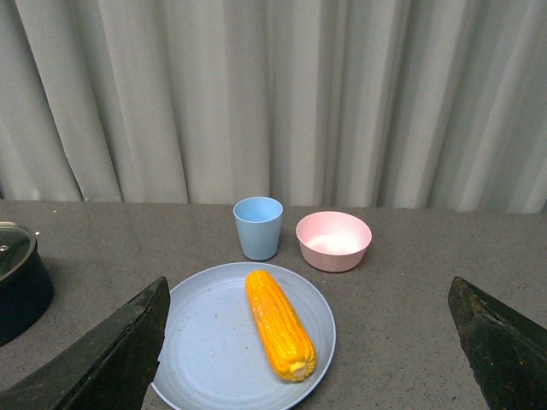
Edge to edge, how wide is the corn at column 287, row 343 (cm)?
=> Somewhere near 4.8 cm.
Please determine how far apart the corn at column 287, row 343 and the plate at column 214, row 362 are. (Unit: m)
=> Estimated: 0.094 m.
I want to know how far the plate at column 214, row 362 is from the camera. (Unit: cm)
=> Its depth is about 38.9 cm.
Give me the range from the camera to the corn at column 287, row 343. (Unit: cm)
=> I'd estimate 35.9 cm.
